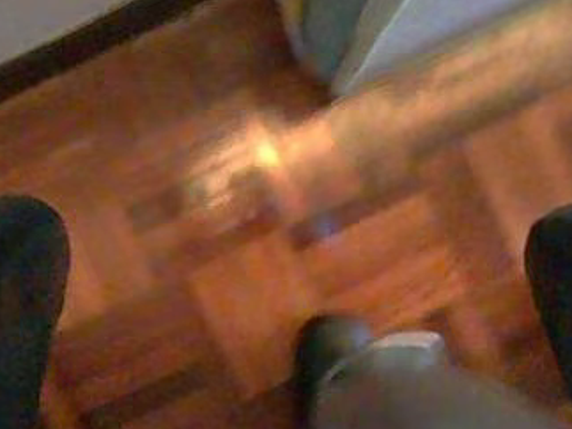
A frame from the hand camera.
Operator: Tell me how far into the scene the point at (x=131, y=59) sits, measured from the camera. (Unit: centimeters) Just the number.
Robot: 62.1
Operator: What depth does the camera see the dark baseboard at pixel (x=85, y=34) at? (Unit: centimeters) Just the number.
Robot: 57.7
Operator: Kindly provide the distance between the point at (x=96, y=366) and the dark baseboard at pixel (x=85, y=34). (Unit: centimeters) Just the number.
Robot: 28.6
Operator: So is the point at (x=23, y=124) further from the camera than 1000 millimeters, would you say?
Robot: No.
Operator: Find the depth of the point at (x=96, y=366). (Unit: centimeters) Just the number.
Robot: 63.1
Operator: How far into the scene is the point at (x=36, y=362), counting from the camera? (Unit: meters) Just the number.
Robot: 0.088
